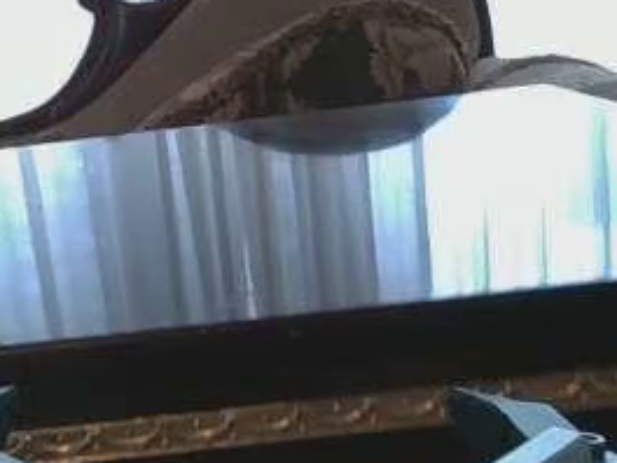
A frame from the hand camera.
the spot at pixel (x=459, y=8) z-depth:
1.89 metres
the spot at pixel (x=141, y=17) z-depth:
1.88 metres
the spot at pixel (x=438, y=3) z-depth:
1.89 metres
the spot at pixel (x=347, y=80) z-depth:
1.65 metres
